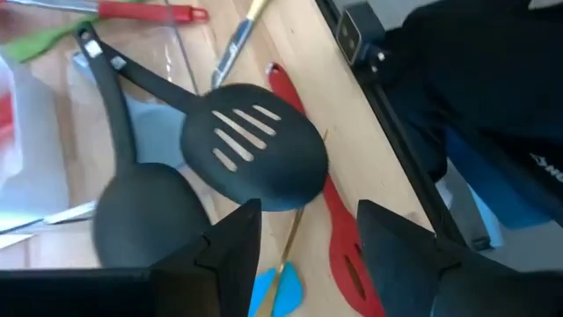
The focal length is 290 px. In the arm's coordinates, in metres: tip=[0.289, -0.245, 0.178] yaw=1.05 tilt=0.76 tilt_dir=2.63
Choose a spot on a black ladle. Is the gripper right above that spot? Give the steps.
Black ladle: at (150, 211)
Spot straight below the gripper: (297, 253)
Offset right in the image ≈ -0.088 m
Offset up in the image ≈ 0.013 m
Image right, in the arm's axes = (cos(yaw), sin(yaw)) = (cos(1.05), sin(1.05)) = (0.498, 0.867)
Image up, in the arm's axes = (-sin(yaw), cos(yaw)) = (-0.867, 0.498)
Move = offset right × image right + offset up × image up = -0.088 × (0.498, 0.867) + 0.013 × (-0.867, 0.498) = (-0.055, -0.070) m
New position = tip + move = (0.289, -0.245) + (-0.055, -0.070) = (0.234, -0.315) m
Distance to move = √((-0.055)² + (-0.070)²) = 0.089 m
Lined up (within 0.02 m)? 0.089 ≥ 0.02, so no
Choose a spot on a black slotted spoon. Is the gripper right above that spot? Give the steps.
Black slotted spoon: at (255, 144)
Spot straight below the gripper: (297, 253)
Offset right in the image ≈ -0.025 m
Offset up in the image ≈ 0.043 m
Image right, in the arm's axes = (cos(yaw), sin(yaw)) = (cos(1.05), sin(1.05)) = (0.498, 0.867)
Image up, in the arm's axes = (-sin(yaw), cos(yaw)) = (-0.867, 0.498)
Move = offset right × image right + offset up × image up = -0.025 × (0.498, 0.867) + 0.043 × (-0.867, 0.498) = (-0.050, 0.000) m
New position = tip + move = (0.289, -0.245) + (-0.050, 0.000) = (0.239, -0.245) m
Distance to move = √((-0.050)² + 0.000²) = 0.050 m
Lined up (within 0.02 m)? 0.050 ≥ 0.02, so no
